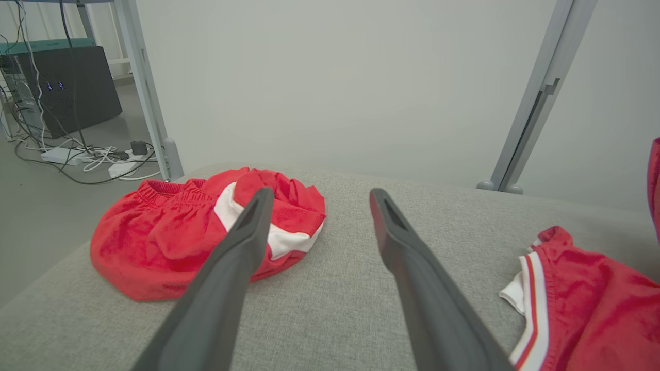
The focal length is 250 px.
- further back: the shorts at [170, 242] or the spot at [120, 151]: The spot at [120, 151]
- further back: the garment at [593, 298] or the spot at [328, 45]: The spot at [328, 45]
- further back: the spot at [48, 165] or the spot at [562, 111]: The spot at [48, 165]
- distance from camera to the spot at [400, 28]: 53cm
- viewer distance to the spot at [348, 46]: 57cm
- Distance (the garment at [593, 298], the shorts at [170, 242]): 34cm
